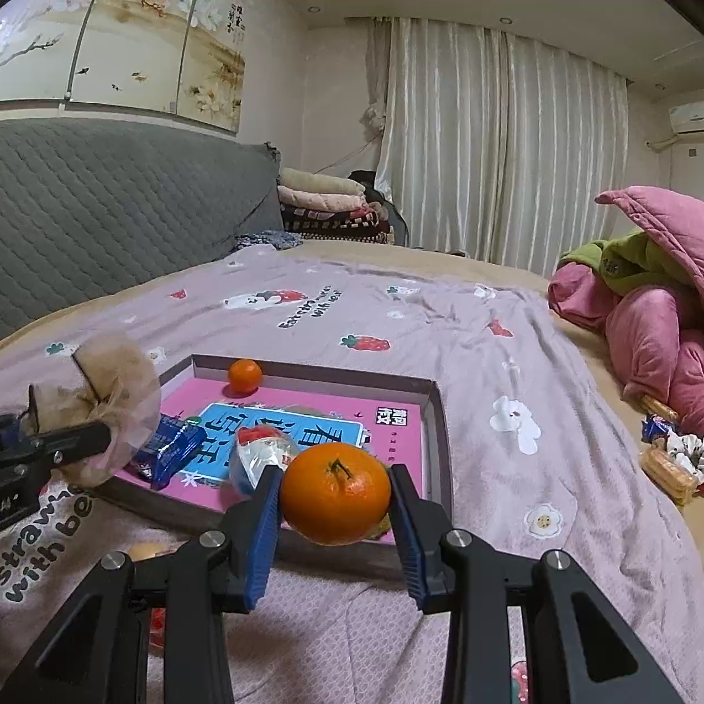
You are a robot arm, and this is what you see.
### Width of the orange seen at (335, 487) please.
Around 3.4 cm across.

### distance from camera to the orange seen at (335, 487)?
Approximately 9.8 cm.

